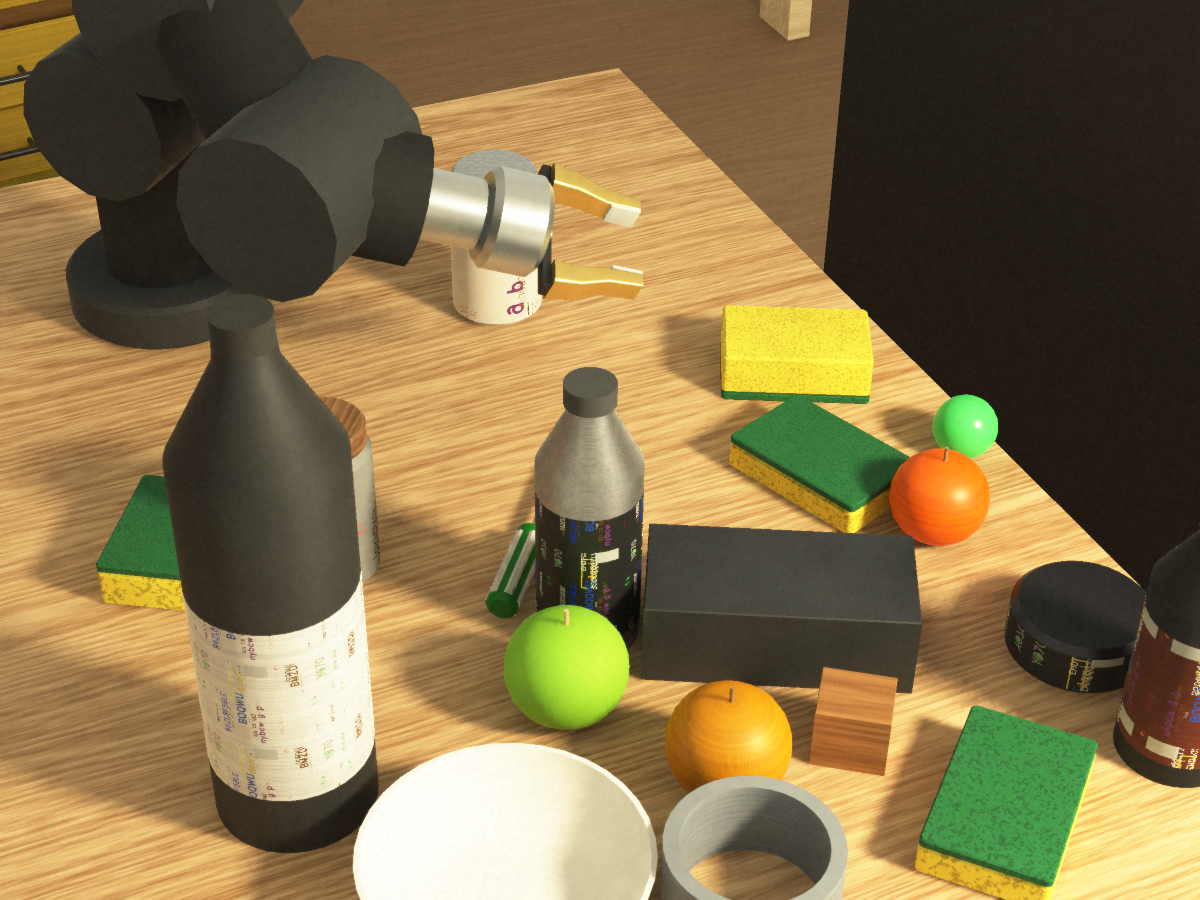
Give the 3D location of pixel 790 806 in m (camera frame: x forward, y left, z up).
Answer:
(1.004, -0.098, -0.183)

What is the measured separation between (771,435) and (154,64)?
465 mm

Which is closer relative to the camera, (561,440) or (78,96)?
(561,440)

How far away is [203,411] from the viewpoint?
887 millimetres

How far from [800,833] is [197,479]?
14.23 inches

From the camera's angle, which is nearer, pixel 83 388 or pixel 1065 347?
pixel 83 388

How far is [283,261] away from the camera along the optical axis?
1.158 metres

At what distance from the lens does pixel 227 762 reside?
100.0 cm

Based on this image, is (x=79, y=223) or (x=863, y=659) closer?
(x=863, y=659)

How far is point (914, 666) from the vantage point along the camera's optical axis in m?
1.115

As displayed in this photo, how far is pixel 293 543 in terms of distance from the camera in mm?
906

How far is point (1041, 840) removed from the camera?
1.008 metres

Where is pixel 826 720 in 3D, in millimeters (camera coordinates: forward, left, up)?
(1060, -123, -147)

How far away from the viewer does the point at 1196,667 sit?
102.0 centimetres

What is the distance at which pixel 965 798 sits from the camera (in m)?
1.031

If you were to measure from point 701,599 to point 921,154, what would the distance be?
0.804 meters

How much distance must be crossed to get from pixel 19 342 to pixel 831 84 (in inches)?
86.83
